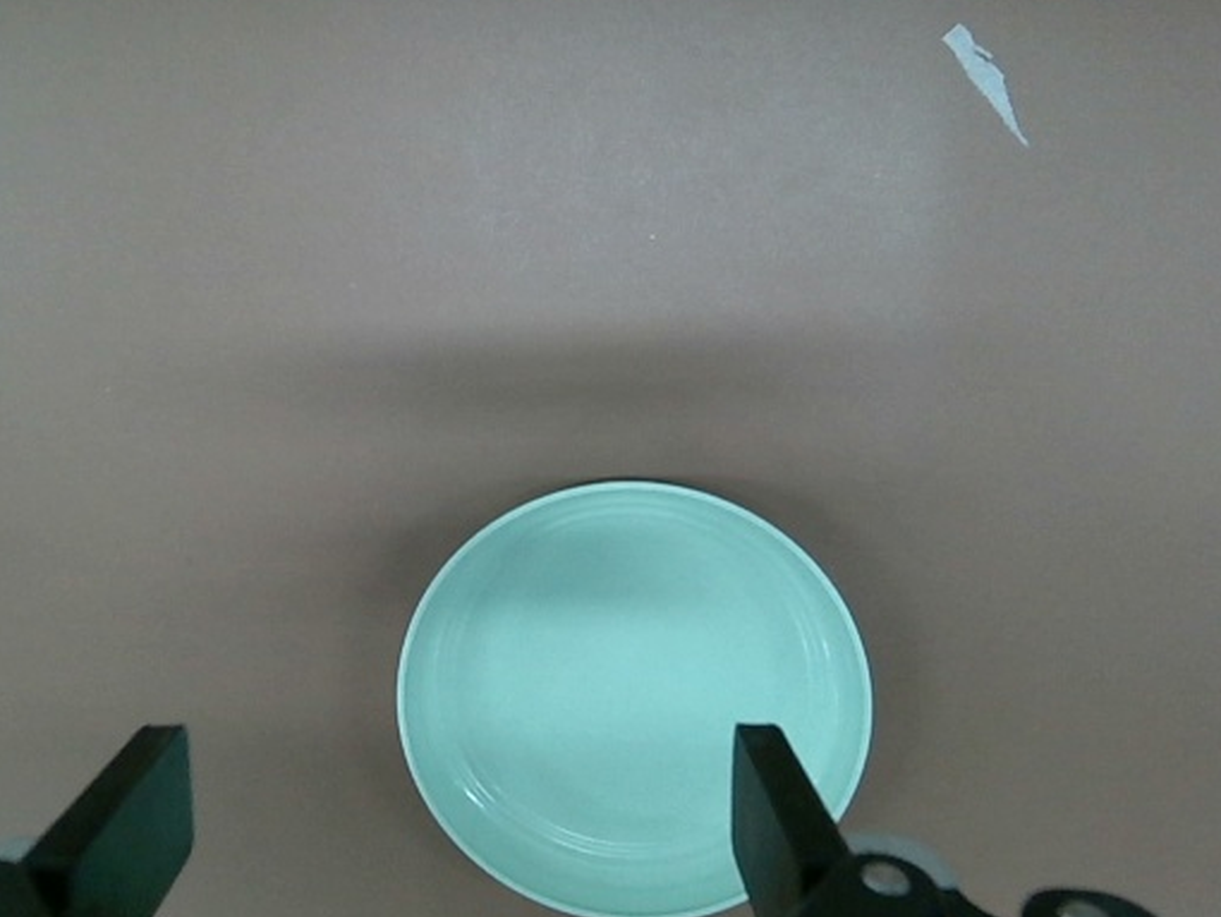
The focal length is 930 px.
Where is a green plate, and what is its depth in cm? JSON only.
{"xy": [592, 647], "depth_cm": 40.7}
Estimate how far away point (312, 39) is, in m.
0.383
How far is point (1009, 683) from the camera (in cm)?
39.5
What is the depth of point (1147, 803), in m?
0.396
